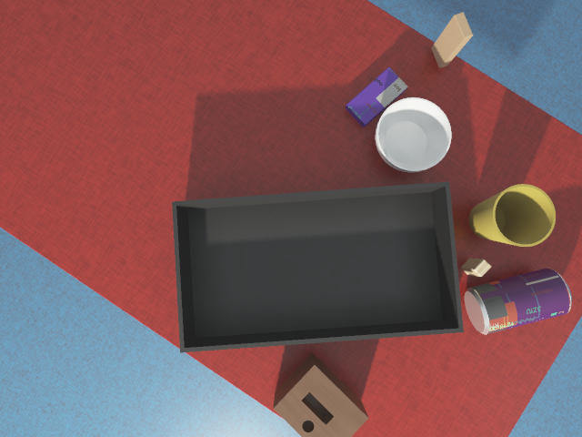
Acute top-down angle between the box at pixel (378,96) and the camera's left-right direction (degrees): 42
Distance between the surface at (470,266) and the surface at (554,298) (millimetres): 110
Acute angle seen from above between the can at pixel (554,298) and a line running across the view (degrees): 14
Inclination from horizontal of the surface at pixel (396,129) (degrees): 2
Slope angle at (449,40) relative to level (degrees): 90
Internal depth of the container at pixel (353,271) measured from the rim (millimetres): 64
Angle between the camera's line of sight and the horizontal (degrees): 86
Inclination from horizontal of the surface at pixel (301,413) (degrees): 0
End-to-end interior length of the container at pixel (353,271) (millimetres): 362
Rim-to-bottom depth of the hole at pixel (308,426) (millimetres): 15
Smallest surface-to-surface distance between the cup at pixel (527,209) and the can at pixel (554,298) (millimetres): 52
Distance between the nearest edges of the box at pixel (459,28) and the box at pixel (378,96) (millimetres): 62
